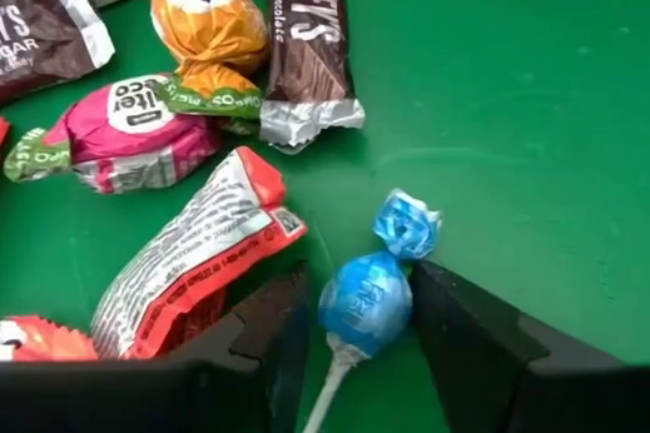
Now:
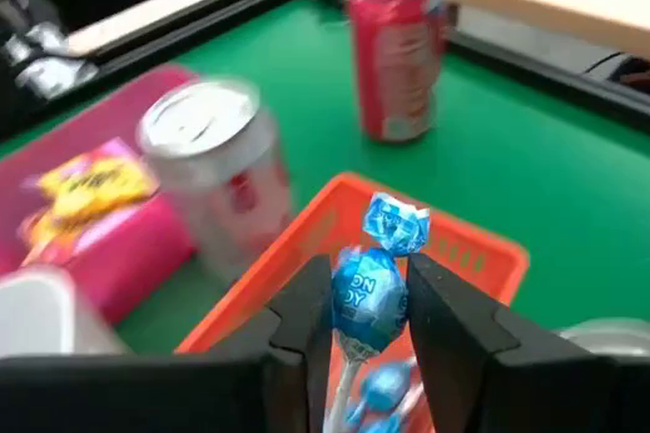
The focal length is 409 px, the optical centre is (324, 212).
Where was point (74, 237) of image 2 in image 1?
out of view
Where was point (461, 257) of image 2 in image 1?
out of view
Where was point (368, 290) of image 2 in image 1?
moved
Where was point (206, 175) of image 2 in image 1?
out of view
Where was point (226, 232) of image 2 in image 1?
out of view
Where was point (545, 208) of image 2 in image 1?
out of view
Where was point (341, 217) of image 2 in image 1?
out of view
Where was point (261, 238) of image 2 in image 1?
out of view
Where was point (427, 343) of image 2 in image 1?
on the gripper
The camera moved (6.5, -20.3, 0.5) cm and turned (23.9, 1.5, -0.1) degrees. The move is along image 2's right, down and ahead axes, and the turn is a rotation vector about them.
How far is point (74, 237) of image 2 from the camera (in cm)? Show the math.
Match in image 1: out of view, so can't triangulate
Depth by eye ≈ 26.0 cm
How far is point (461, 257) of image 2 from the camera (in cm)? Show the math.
Match in image 1: out of view, so can't triangulate
Depth by eye ≈ 22.4 cm
